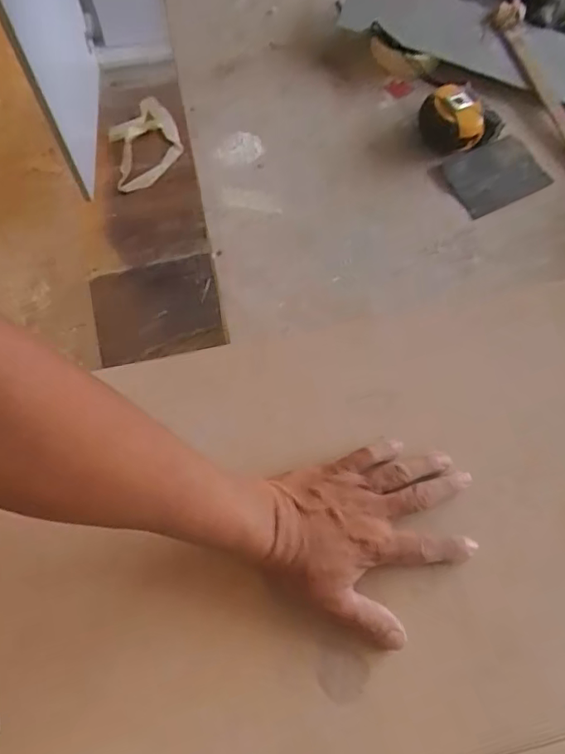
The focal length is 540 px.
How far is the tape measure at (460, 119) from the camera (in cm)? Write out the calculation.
Edge pixels: (418, 124), (504, 124)
Real size ≈ 9.6 cm
Apparent size = 504 - 418 = 86 px
Distance = focal length * real size / apparent size = 540 * 9.6 / 86 = 60.3 cm
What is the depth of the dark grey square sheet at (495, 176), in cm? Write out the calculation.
Edge pixels: (451, 194), (533, 155)
Real size ≈ 10.1 cm
Apparent size = sqrt((533 - 451)^2 + (194 - 155)^2) = 91 px
Distance = focal length * real size / apparent size = 540 * 10.1 / 91 = 59.9 cm
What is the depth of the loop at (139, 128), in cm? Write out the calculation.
Edge pixels: (117, 188), (179, 133)
Real size ≈ 24.4 cm
Apparent size = sqrt((179 - 117)^2 + (188 - 133)^2) = 83 px
Distance = focal length * real size / apparent size = 540 * 24.4 / 83 = 158.7 cm
